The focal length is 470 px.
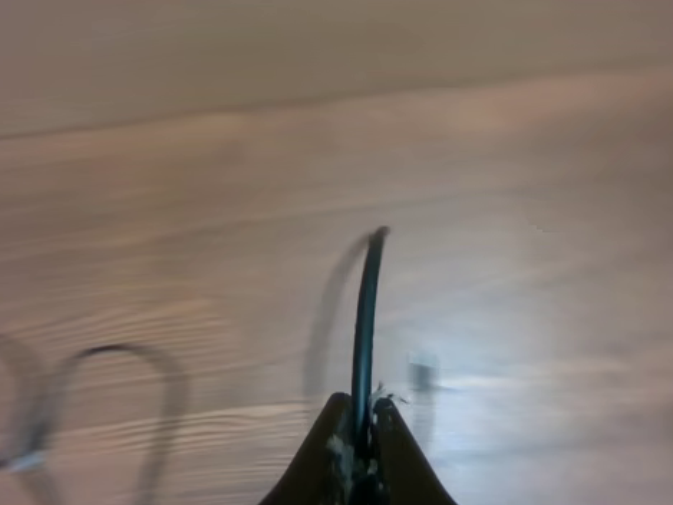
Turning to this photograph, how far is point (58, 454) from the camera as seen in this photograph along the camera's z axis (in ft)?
1.567

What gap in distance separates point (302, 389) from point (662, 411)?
14.35 inches

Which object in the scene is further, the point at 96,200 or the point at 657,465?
the point at 96,200

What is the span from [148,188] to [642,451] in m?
0.616

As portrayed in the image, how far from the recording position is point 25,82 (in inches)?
22.09

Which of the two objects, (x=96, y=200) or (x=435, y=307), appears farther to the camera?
(x=96, y=200)

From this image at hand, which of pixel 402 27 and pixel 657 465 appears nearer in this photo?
pixel 657 465

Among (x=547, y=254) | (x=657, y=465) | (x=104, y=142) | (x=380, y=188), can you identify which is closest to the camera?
(x=657, y=465)

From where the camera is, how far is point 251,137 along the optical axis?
0.609m

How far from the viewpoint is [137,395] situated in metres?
0.494

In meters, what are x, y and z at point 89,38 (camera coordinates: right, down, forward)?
(-0.261, -0.228, 0.513)

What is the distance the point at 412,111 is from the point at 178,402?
1.455 ft

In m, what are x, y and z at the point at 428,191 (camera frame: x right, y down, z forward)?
(0.112, -0.074, 0.558)

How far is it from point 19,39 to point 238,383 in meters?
0.425

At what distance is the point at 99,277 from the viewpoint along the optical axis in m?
0.550

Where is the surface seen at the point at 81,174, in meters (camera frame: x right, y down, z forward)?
(-0.319, -0.098, 0.607)

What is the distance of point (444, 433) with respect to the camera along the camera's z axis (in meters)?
0.453

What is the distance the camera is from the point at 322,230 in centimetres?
54.9

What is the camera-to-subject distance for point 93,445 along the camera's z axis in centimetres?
47.8

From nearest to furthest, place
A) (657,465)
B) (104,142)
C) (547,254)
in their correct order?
1. (657,465)
2. (547,254)
3. (104,142)

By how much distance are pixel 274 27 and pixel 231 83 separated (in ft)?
0.331

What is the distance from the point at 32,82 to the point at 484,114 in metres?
0.545

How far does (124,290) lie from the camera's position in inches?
21.28
